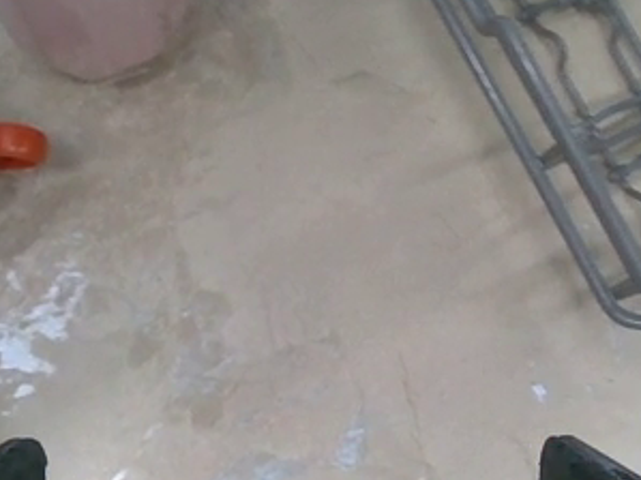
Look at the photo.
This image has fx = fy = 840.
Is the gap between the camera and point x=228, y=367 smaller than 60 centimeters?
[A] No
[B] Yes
[B]
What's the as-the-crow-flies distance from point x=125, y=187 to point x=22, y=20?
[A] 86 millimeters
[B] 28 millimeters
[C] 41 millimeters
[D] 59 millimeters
[A]
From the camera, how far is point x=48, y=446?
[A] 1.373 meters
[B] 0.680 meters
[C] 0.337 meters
[C]
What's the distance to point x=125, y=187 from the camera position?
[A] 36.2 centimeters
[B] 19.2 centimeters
[A]
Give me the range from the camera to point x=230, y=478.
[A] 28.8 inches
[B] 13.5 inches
[B]
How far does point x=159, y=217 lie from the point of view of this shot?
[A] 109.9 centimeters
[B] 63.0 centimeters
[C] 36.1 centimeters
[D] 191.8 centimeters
[C]
